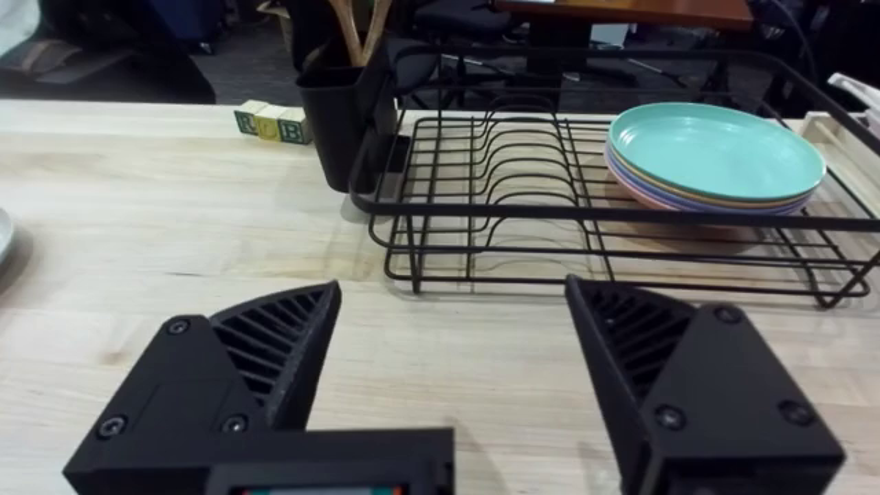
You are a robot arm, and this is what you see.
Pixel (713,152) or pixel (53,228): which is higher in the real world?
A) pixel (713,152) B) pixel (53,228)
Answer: A) pixel (713,152)
